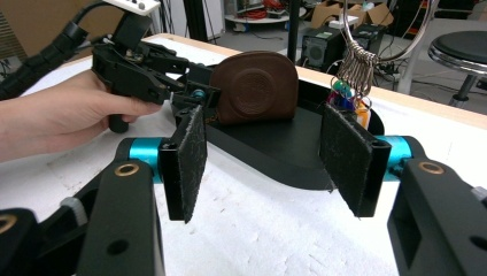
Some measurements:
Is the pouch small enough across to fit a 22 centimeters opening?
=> yep
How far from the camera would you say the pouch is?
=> Somewhere near 29.4 centimeters.
